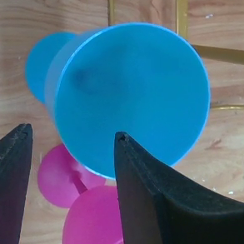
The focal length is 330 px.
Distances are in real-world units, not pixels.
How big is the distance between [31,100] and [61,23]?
0.258 ft

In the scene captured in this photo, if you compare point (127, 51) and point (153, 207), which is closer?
point (153, 207)

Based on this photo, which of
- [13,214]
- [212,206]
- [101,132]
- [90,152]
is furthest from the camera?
[101,132]

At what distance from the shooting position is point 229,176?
0.426 metres

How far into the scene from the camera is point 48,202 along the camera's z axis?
0.341m

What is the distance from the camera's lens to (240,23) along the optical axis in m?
0.377

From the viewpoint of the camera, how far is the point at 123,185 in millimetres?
118

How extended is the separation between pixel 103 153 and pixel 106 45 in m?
0.064

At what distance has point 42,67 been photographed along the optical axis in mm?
292

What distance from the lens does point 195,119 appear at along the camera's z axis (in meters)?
0.184

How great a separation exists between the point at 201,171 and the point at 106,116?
22.9cm

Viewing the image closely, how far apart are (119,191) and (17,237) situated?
41mm

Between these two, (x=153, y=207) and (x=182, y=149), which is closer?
(x=153, y=207)

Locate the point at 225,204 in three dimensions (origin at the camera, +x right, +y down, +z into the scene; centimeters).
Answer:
(2.2, 1.8, 7.5)

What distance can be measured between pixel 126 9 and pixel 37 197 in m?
0.212

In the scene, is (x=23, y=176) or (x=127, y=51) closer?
(x=23, y=176)

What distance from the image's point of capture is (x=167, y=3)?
0.337 m

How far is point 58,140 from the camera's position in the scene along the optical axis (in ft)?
1.079

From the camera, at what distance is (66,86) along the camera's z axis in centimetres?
21.8

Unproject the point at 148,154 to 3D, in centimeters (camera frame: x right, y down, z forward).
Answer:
(0.9, 1.1, 11.5)

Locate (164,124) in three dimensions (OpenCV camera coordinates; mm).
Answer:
(24, 1, 195)

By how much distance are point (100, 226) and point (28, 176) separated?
3.06 inches

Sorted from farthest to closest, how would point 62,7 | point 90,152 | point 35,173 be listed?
point 35,173, point 62,7, point 90,152
